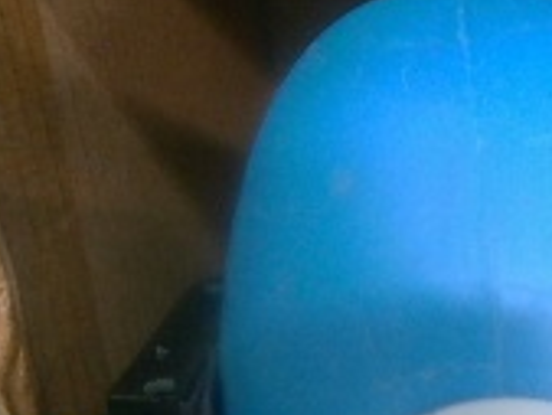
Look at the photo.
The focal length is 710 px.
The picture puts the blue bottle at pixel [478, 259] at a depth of 6.2 centimeters.
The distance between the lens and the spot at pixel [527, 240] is 6.2 centimeters.
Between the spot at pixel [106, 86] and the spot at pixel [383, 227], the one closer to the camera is the spot at pixel [383, 227].
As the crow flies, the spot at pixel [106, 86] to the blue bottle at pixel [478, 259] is 7.4 centimeters.
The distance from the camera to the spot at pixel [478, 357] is 6.1 centimeters.
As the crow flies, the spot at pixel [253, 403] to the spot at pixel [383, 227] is 2.3 centimeters.
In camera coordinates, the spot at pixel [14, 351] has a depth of 7.5 centimeters.
